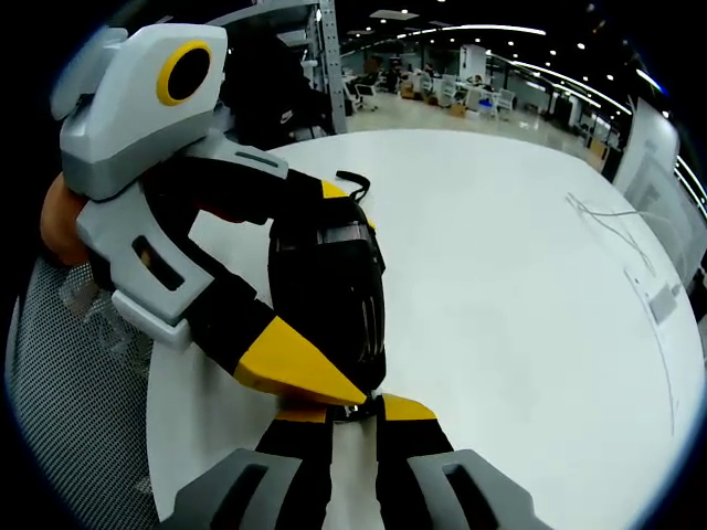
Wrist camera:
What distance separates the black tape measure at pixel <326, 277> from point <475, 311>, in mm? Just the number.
120
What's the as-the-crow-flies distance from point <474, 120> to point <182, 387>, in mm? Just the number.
3979
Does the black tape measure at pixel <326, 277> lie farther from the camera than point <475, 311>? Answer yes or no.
no
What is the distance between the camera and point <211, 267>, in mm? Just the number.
65
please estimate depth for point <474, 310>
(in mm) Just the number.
151
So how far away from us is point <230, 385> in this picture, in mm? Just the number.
132
